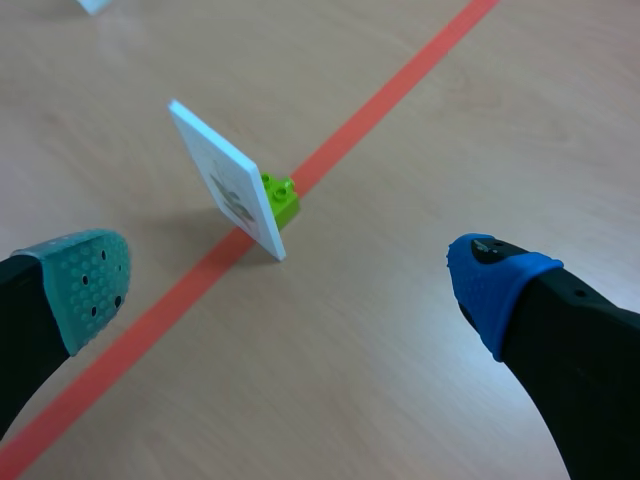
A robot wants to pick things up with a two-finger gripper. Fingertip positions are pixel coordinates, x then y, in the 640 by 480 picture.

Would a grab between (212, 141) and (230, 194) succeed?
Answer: No

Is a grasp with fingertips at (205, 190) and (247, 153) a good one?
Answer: Yes

